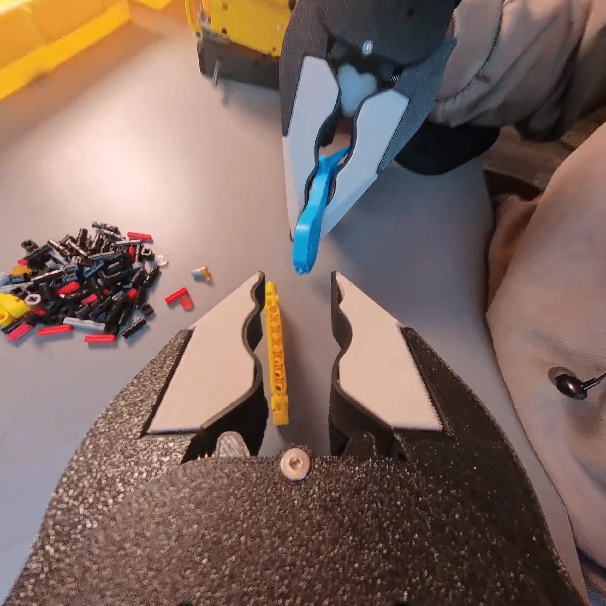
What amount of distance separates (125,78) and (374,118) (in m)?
0.27

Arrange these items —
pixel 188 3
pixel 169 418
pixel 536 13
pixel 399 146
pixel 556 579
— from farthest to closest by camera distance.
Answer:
pixel 188 3, pixel 536 13, pixel 399 146, pixel 169 418, pixel 556 579

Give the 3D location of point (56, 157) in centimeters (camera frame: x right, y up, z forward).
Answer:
(-20.1, 11.8, 20.7)

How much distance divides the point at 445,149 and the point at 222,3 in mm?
254

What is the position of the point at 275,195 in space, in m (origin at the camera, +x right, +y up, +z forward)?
(-0.026, 0.100, 0.236)

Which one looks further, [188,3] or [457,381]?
[188,3]

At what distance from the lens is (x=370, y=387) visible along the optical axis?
0.07 metres

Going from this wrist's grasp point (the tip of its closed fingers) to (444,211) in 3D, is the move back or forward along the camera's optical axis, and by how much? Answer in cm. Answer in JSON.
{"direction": "forward", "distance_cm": 11.8}

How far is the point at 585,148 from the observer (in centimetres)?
18.5

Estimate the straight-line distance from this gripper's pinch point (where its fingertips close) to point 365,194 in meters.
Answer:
0.16

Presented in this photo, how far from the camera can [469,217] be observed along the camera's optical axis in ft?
0.90

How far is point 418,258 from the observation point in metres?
0.24

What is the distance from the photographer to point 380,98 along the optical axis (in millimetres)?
148

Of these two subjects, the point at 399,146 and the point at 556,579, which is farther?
the point at 399,146

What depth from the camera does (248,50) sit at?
0.857ft

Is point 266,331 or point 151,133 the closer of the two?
point 266,331

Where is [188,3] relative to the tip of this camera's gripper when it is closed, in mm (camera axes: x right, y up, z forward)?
(-99, 244, 67)

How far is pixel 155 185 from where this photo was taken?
0.21 metres

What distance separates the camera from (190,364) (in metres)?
0.08

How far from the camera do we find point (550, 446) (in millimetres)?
177

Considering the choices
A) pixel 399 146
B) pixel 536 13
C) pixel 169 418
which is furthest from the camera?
pixel 536 13

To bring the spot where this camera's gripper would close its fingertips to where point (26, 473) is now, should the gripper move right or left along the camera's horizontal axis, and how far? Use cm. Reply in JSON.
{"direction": "left", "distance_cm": 14.3}

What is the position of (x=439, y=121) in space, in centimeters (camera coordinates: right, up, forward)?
(14.7, 19.5, 27.3)

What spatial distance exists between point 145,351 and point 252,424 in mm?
127

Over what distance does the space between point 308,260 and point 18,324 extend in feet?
0.59

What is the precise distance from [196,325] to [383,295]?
0.531ft

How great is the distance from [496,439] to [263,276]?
0.11m
